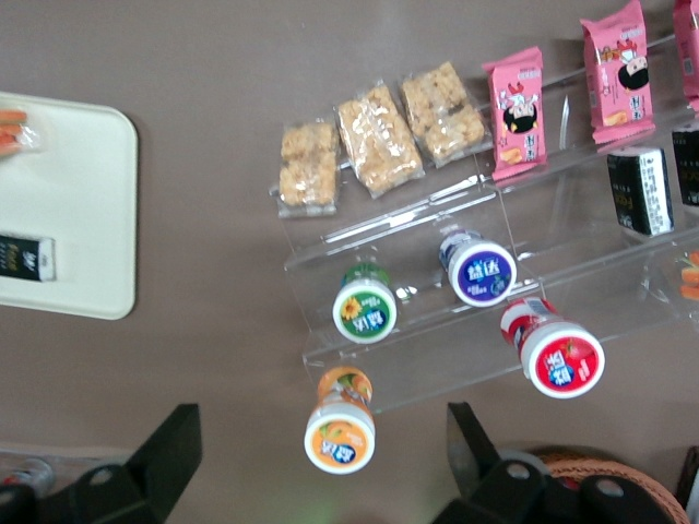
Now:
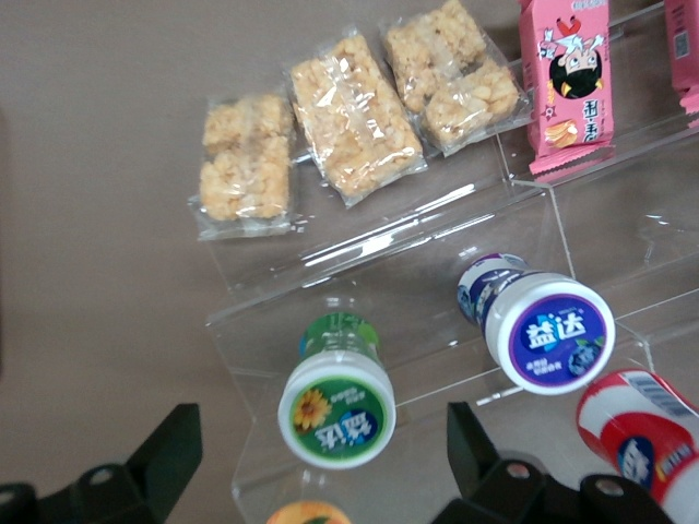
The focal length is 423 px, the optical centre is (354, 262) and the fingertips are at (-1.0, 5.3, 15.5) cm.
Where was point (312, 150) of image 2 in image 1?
[351, 160]
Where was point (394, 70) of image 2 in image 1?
[406, 108]
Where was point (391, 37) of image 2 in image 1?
[405, 87]
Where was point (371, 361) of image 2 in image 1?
[384, 286]
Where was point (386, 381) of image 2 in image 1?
[391, 296]
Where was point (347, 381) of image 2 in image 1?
[370, 293]
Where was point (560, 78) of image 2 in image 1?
[510, 121]
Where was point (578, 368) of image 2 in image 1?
[496, 292]
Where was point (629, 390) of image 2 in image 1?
[525, 305]
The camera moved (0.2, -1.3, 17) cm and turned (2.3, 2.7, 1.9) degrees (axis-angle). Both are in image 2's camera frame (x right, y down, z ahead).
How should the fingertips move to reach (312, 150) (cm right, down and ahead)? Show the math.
Match in image 1: (351, 160)
Lens distortion: small
With the camera's turn undone = (351, 160) rotated by (-2.3, -2.7, -1.9) degrees = (328, 178)
Disparity in y = 178 - 150 = 28 px
Pixels from centre = 178 - 262 = -84 px
Depth = (focal length * move down - pixels from centre * move ahead) / disparity = (423 * (-1.3) - (-84) * 17) / 28 = (-549.9 - (-1428)) / 28 = 878.1 / 28 = 31.4 cm
Right of the camera = (x - centre x) * depth / focal length = (312 - 354) * 31.4 / 423 = -3.1 cm
Down from the camera = (y - centre y) * depth / focal length = (150 - 262) * 31.4 / 423 = -8.3 cm
Offset = (right, down, depth) - fingertips = (-3.1, -8.3, 31.4) - (-1.0, 5.3, 15.5) = (-2.1, -13.6, 15.9) cm
Would closing now pinch that exact spot? no
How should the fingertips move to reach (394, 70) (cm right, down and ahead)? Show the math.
Match in image 1: (406, 108)
Lens distortion: small
With the camera's turn undone = (406, 108) rotated by (-2.3, -2.7, -1.9) degrees = (381, 126)
Disparity in y = 126 - 70 = 56 px
Pixels from centre = 126 - 262 = -136 px
Depth = (focal length * move down - pixels from centre * move ahead) / disparity = (423 * (-1.3) - (-136) * 17) / 56 = (-549.9 - (-2312)) / 56 = 1762.1 / 56 = 31.5 cm
Right of the camera: about 3.0 cm
Down from the camera: about -14.4 cm
Offset = (right, down, depth) - fingertips = (3.0, -14.4, 31.5) - (-1.0, 5.3, 15.5) = (4.0, -19.7, 16.0) cm
Would closing now pinch that exact spot? no
